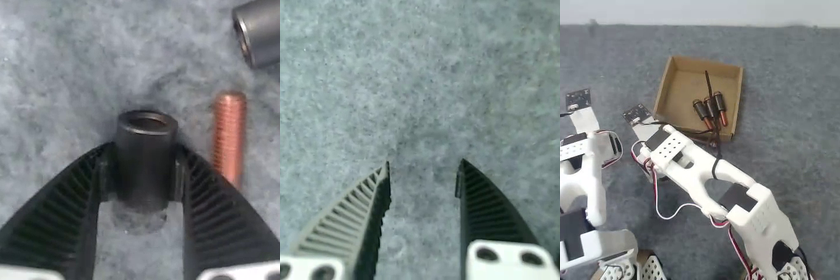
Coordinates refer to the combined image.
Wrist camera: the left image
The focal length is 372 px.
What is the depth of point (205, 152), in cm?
12.8
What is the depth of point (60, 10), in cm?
11.5
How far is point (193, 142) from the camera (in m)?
0.126
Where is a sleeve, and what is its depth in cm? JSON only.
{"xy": [146, 140], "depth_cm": 10.7}
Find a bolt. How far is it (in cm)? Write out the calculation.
Position in the image: (228, 146)
Edge pixels: (213, 140), (245, 141)
Size in pixels = √((245 − 213)² + (141 − 140)²) = 32 px
Real size ≈ 1.0 cm
Depth = focal length × real size / size in pixels = 372 × 1.0 / 32 = 11.6 cm
